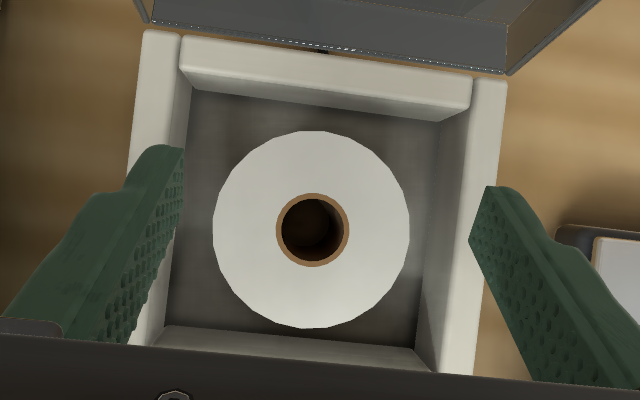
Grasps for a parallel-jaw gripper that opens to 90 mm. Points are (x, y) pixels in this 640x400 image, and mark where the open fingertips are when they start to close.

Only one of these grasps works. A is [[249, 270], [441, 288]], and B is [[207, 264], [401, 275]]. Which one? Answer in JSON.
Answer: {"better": "B", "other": "finger_hits_object"}

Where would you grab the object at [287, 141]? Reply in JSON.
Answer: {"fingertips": [[226, 159], [410, 226]]}

